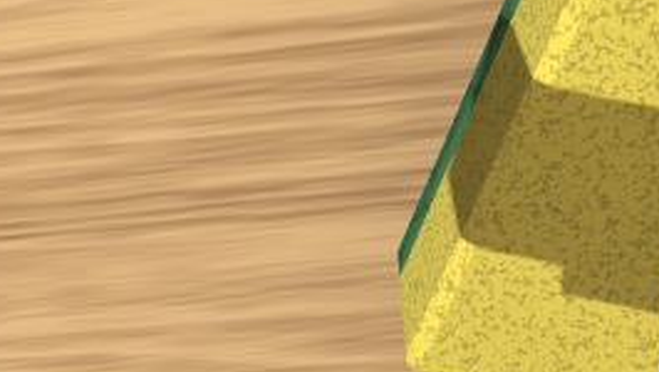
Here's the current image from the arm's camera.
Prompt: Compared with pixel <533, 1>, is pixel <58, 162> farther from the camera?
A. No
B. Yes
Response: B

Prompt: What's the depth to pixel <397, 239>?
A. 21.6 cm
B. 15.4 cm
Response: A

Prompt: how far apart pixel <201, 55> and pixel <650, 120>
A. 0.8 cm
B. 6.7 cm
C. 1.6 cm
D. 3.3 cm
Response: B

